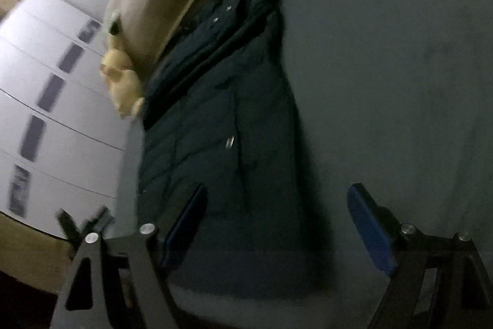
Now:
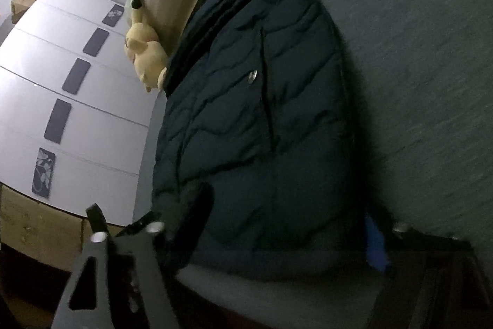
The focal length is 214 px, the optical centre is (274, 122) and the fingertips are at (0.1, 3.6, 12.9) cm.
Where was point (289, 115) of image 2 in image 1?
[259, 180]
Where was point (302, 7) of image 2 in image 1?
[270, 81]
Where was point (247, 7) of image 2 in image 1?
[222, 64]
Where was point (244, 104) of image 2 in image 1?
[223, 165]
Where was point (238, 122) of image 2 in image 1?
[219, 179]
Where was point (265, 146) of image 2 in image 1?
[242, 207]
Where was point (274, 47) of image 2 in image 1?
[247, 116]
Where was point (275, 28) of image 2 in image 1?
[247, 97]
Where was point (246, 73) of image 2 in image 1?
[223, 137]
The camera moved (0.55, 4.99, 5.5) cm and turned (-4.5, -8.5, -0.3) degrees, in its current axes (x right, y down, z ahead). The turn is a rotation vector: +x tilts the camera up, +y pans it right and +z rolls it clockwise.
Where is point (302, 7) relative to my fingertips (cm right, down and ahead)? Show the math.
In image 1: (270, 81)
Lens distortion: too large to triangulate
Estimated depth ≈ 20.3 cm
Right of the camera ≈ 3.0 cm
Down from the camera ≈ -12.2 cm
Offset = (right, down, depth) - fingertips = (3.0, -12.2, 20.3) - (0.1, 3.6, 12.9) = (2.9, -15.8, 7.4) cm
Between the fingers? no
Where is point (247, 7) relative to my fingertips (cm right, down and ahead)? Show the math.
In image 1: (222, 64)
Lens distortion: too large to triangulate
Estimated depth ≈ 28.8 cm
Right of the camera ≈ -4.2 cm
Down from the camera ≈ -17.4 cm
Offset = (right, down, depth) - fingertips = (-4.2, -17.4, 28.8) - (0.1, 3.6, 12.9) = (-4.3, -21.0, 15.9) cm
Between the fingers? no
